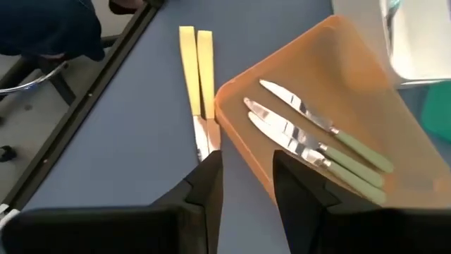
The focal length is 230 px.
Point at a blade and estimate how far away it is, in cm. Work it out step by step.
Pixel: (285, 95)
Edge pixels: (264, 79), (329, 127)
Apparent span = sqrt((329 - 264)^2 + (127 - 79)^2) = 81 px
Real span: about 11.0 cm
Depth = focal length * real span / apparent span = 230 * 11.0 / 81 = 31.2 cm
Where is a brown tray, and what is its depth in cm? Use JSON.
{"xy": [325, 66], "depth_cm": 31.9}
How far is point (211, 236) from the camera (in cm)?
7.4
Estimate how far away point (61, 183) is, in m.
0.25
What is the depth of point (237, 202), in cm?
27.7
